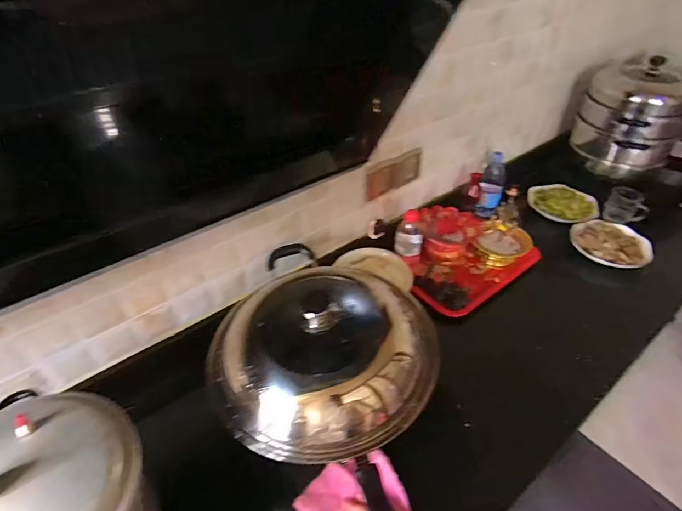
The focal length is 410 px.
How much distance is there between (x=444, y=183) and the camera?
1153 mm

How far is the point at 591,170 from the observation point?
1.346m

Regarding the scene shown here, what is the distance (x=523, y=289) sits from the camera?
3.845 ft

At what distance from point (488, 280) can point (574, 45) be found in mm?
746

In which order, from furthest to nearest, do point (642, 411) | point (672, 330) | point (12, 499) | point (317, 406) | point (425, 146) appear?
point (672, 330) > point (642, 411) > point (425, 146) > point (317, 406) > point (12, 499)

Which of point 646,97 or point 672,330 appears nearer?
point 646,97

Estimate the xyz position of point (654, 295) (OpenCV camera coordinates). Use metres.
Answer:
(0.927, 0.119, 1.203)

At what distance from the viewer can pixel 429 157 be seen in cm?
104.8

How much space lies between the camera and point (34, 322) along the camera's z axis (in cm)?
62.2

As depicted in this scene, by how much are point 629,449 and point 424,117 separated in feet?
5.187

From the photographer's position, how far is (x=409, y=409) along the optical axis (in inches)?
23.11

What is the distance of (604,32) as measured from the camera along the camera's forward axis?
1.280 metres

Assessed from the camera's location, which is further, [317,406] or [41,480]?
[317,406]

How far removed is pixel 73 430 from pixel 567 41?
56.15 inches

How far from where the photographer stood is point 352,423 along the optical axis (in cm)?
61.0

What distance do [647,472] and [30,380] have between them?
2008 mm

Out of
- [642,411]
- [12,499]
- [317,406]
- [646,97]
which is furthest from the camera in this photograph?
[642,411]

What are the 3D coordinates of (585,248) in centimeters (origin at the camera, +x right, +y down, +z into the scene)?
(66.0, -2.0, 109.8)

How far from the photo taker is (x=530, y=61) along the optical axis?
112.5cm

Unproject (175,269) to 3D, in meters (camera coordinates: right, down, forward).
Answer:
(-0.307, 0.026, 0.756)

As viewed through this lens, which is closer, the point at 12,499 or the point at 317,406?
the point at 12,499

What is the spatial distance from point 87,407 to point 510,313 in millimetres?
1024

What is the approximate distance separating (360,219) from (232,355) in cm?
51.0
